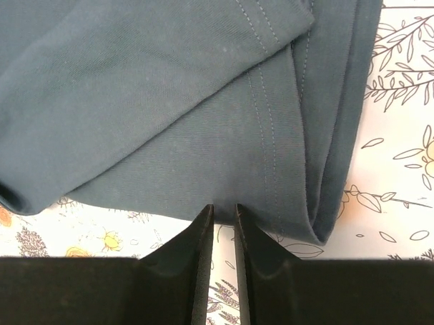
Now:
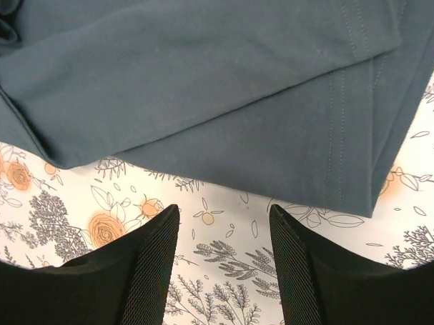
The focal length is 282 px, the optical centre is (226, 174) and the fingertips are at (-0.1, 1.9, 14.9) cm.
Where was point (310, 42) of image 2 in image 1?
[213, 41]
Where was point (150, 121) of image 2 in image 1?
[86, 157]
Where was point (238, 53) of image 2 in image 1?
[147, 70]
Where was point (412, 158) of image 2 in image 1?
[367, 172]
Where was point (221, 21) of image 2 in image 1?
[119, 36]
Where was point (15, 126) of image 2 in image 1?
out of view
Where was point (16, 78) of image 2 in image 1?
out of view
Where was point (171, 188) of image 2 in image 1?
[125, 220]
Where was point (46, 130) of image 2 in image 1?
[4, 179]
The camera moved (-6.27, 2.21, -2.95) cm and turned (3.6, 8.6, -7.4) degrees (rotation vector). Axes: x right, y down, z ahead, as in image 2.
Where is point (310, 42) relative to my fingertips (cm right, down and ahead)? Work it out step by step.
Same point in image 1: (213, 41)
Lens distortion: small
With the camera's turn undone = (213, 41) rotated by (-3.6, -8.6, 7.4) degrees = (187, 57)
Shift in x = 187 - 310 = -123 px
Pixels from centre = 187 - 226 = -39 px
Depth = (focal length * move right - pixels from centre * move ahead) / shift = (282 * (-6.27) - (-39) * (-2.95)) / (-123) = (-1768.14 - 115.05) / (-123) = -1883.19 / (-123) = 15.3 cm
Right of the camera = (x - centre x) * depth / focal length = (310 - 226) * 15.3 / 282 = 4.6 cm
Down from the camera = (y - centre y) * depth / focal length = (42 - 174) * 15.3 / 282 = -7.2 cm
Offset = (right, down, depth) - fingertips = (4.6, -7.2, 15.3) - (-0.1, 1.9, 14.9) = (4.7, -9.1, 0.4) cm
If I closed now, would that point be between the fingertips? no
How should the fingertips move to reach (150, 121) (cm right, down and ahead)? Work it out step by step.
Same point in image 1: (86, 157)
Lens distortion: small
With the camera's turn undone = (86, 157) rotated by (-3.6, -8.6, 7.4) degrees = (32, 152)
Shift in x = 32 - 150 = -118 px
Pixels from centre = 32 - 226 = -194 px
Depth = (focal length * move right - pixels from centre * move ahead) / shift = (282 * (-6.27) - (-194) * (-2.95)) / (-118) = (-1768.14 - 572.3) / (-118) = -2340.44 / (-118) = 19.8 cm
Right of the camera = (x - centre x) * depth / focal length = (150 - 226) * 19.8 / 282 = -5.3 cm
Down from the camera = (y - centre y) * depth / focal length = (121 - 174) * 19.8 / 282 = -3.7 cm
Offset = (right, down, depth) - fingertips = (-5.3, -3.7, 19.8) - (-0.1, 1.9, 14.9) = (-5.2, -5.6, 4.9) cm
If I closed now, would that point be between the fingertips? no
